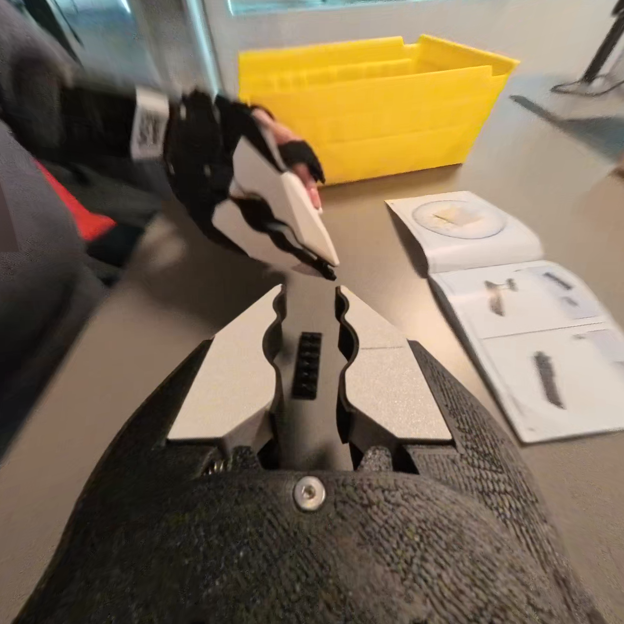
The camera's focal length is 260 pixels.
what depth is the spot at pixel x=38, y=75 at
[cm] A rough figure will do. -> approximately 12 cm
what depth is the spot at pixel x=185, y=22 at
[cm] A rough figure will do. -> approximately 188 cm
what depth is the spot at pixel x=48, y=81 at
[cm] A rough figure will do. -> approximately 12 cm
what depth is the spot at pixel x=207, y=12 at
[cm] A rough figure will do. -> approximately 191 cm
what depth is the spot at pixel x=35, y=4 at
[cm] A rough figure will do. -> approximately 109 cm
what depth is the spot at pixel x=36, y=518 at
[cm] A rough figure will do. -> approximately 14 cm
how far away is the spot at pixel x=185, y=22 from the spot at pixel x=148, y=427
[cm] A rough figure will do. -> approximately 292 cm
